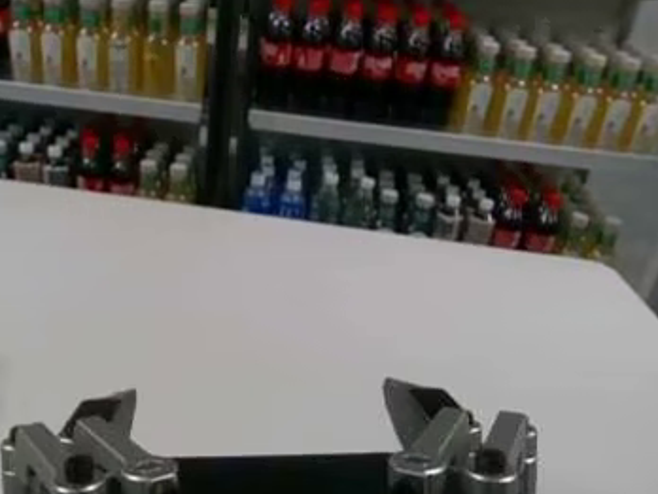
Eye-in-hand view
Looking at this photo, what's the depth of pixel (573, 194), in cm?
~157.4 cm
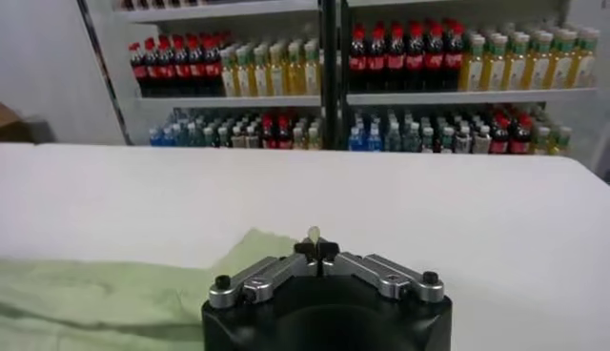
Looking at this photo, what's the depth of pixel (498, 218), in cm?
~42.6 cm
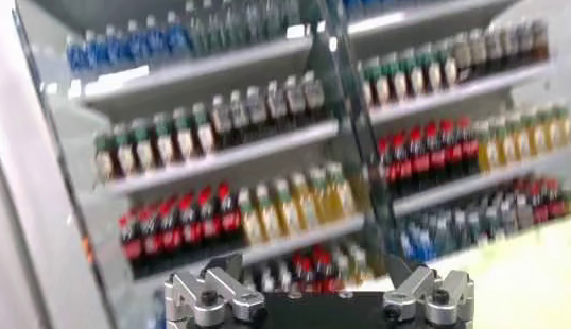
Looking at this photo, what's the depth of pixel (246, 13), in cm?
~126.6 cm
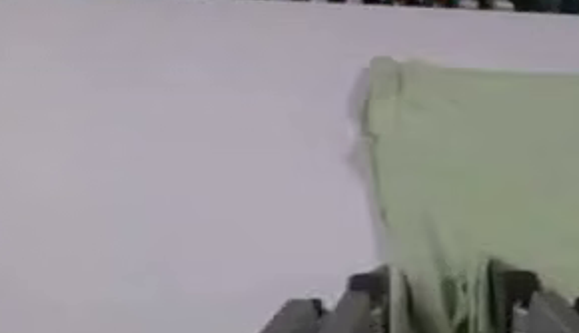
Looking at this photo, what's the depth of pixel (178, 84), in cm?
~40.4 cm
